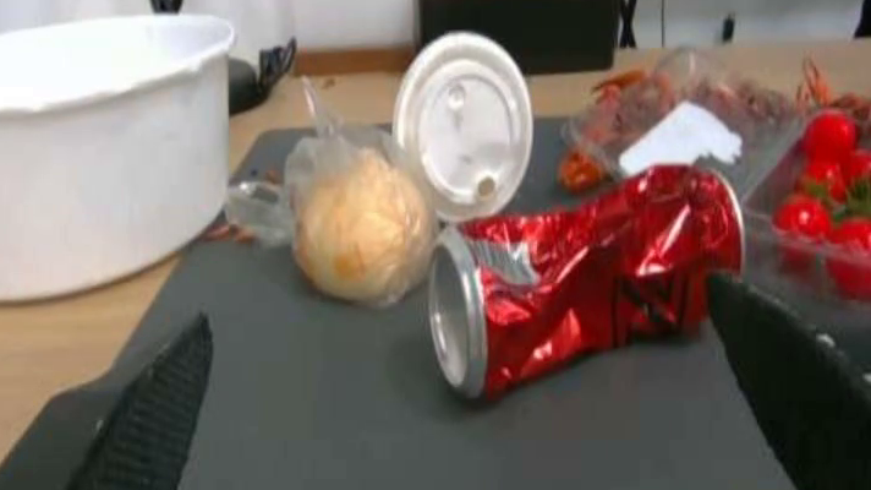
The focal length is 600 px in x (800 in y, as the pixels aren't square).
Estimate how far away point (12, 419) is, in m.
0.271
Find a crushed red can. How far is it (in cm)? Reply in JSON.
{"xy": [533, 292], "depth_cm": 24.7}
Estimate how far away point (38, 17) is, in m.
0.755
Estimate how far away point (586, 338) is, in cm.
27.0
